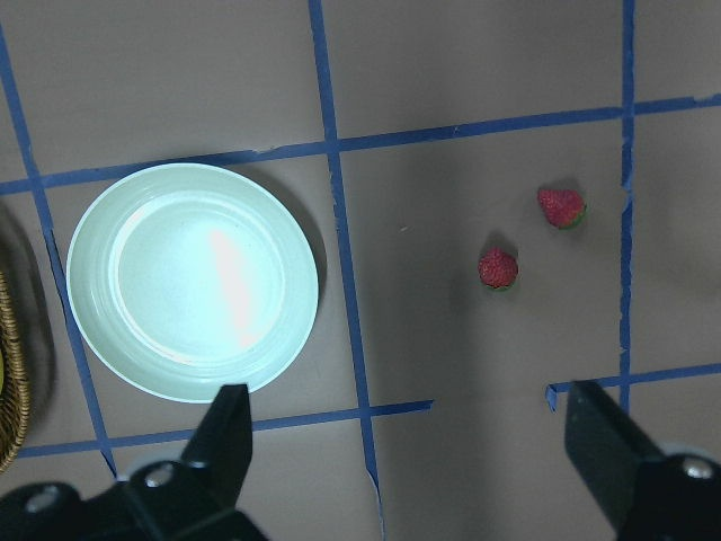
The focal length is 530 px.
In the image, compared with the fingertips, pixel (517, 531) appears lower.
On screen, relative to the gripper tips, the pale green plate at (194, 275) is higher.
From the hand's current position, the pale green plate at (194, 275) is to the left.
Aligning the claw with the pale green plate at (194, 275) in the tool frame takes 0.163m to the left and 0.025m down.
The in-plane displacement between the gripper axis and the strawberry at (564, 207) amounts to 0.135m to the right and 0.032m up.
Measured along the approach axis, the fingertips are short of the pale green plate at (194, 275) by 0.274m.
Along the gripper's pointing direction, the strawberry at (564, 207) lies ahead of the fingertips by 0.268m.
